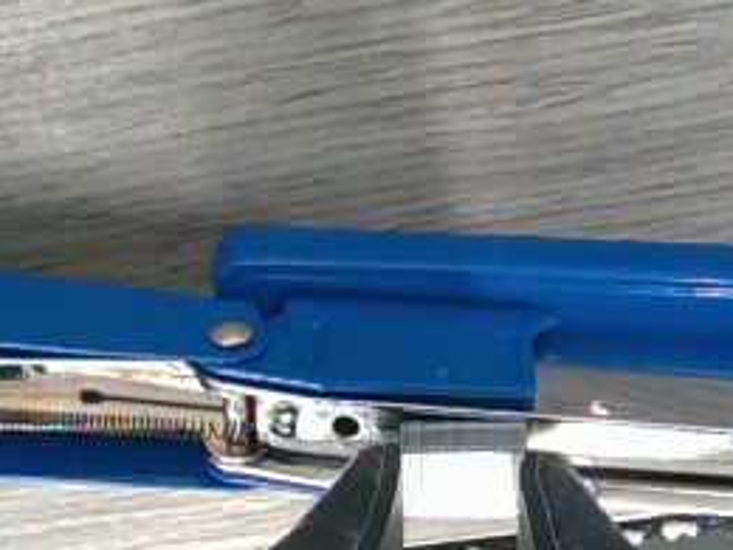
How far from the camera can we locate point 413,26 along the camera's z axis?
151 millimetres

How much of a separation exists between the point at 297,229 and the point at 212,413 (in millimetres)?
30

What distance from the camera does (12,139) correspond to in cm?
16.5

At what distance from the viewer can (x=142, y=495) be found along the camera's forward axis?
20.0 centimetres

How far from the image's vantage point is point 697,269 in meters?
0.16

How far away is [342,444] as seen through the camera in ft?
0.51

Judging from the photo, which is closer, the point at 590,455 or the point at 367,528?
the point at 367,528

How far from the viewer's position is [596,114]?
0.15 m

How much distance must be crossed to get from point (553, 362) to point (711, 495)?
0.03 meters

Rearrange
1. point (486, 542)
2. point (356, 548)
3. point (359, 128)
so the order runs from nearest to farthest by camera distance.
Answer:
point (356, 548) → point (359, 128) → point (486, 542)

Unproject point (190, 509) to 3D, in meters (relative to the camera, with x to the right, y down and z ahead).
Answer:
(-0.031, 0.042, 0.201)

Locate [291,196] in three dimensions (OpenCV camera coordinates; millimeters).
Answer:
(-11, -11, 165)

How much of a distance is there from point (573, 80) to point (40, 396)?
8.6 cm

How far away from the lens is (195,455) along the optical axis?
16.1cm

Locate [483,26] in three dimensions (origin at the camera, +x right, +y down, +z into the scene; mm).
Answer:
(16, -33, 150)

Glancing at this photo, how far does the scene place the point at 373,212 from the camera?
0.544ft

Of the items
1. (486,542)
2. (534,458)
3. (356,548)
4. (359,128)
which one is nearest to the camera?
(356,548)

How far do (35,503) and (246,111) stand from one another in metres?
0.09

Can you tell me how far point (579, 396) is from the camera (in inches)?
5.83

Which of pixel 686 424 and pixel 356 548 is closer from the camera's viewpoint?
pixel 356 548

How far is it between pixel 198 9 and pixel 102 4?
1.3 centimetres

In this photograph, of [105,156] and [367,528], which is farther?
[105,156]
